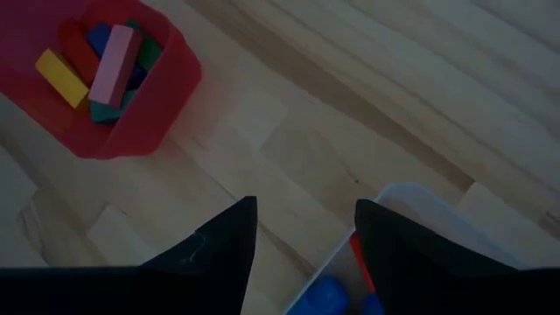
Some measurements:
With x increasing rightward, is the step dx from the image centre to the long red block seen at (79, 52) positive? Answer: no
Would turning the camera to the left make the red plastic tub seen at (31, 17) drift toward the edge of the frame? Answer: no
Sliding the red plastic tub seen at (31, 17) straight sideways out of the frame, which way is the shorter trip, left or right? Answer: left
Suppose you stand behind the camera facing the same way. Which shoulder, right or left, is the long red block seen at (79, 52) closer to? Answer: left
